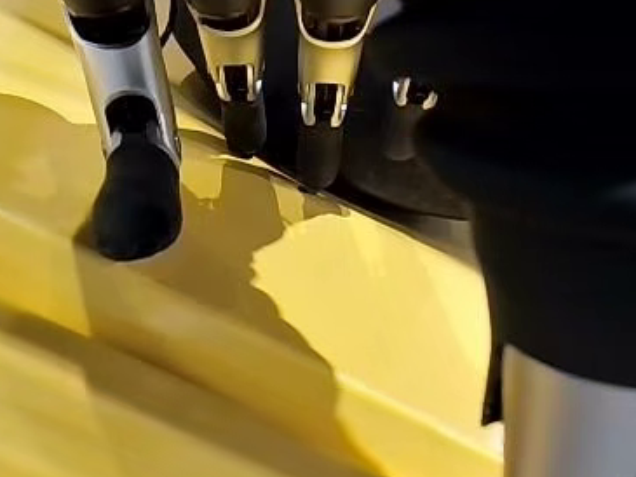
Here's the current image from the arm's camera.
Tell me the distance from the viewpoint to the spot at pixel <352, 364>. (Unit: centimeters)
It's about 10.4cm away.
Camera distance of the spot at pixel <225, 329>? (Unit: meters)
0.094m or so.
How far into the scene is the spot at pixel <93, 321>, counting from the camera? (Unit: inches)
The camera is 3.6in from the spot at pixel <93, 321>.
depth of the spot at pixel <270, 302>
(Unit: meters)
Maybe 0.112m.
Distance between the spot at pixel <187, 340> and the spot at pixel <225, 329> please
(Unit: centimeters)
Approximately 0.7cm.
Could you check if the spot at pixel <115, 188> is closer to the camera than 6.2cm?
No.
